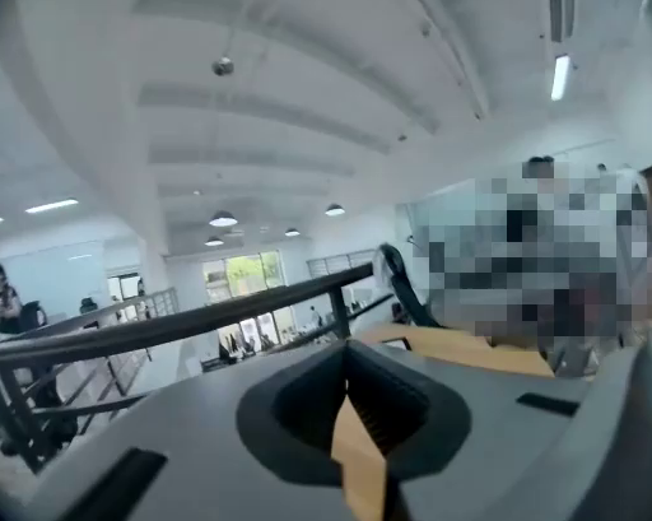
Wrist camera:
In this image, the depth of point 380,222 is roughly 544 centimetres.
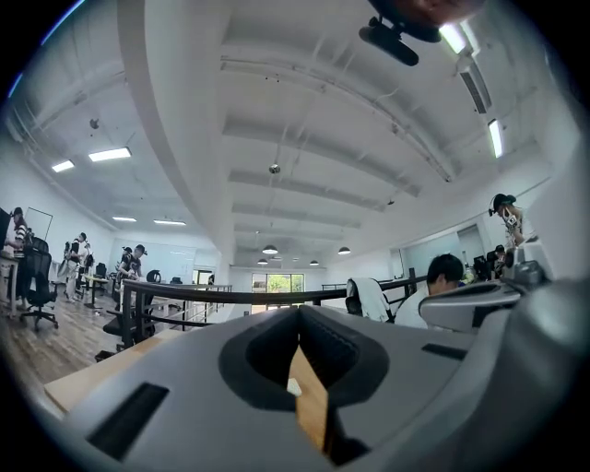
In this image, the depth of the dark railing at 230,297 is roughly 88 centimetres.
